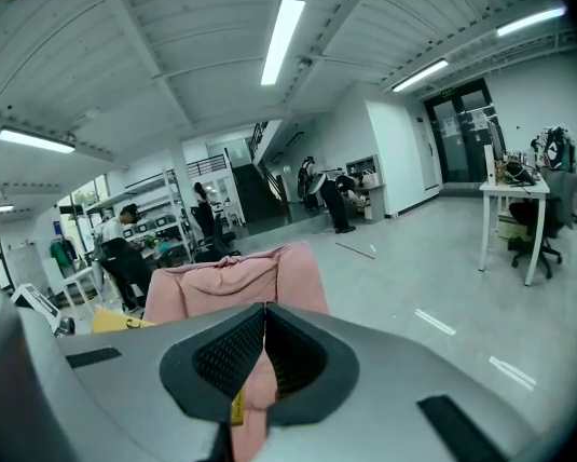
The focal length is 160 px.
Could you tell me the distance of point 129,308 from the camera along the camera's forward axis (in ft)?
4.390

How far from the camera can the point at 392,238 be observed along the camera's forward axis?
7.548 feet

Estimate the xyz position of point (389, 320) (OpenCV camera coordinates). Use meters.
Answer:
(0.760, 0.652, 1.049)

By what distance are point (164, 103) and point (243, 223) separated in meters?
3.546

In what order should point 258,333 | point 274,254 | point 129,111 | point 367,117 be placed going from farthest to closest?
point 367,117, point 129,111, point 274,254, point 258,333

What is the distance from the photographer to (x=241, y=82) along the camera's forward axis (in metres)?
1.812

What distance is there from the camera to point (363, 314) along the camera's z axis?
117.8cm

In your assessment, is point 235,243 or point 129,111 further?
point 235,243

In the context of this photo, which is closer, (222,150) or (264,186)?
(222,150)

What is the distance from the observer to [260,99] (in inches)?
95.93

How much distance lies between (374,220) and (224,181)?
3963mm

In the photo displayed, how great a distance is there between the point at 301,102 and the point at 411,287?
11.633ft

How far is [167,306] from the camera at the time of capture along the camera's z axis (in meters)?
0.451

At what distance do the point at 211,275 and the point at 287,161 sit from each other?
5.118 meters

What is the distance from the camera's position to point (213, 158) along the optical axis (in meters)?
4.043

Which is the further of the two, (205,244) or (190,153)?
(190,153)

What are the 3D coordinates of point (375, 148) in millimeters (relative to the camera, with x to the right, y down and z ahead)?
(1720, -1552, 2786)

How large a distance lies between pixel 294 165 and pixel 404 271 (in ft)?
14.177

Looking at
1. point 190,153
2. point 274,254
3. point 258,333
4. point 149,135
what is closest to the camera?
point 258,333

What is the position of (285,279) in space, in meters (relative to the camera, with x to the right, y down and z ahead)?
(-0.008, 0.139, 0.464)

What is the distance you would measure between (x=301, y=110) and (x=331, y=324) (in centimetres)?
393.2

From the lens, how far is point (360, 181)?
3.174 m

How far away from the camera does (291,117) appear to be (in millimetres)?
3035
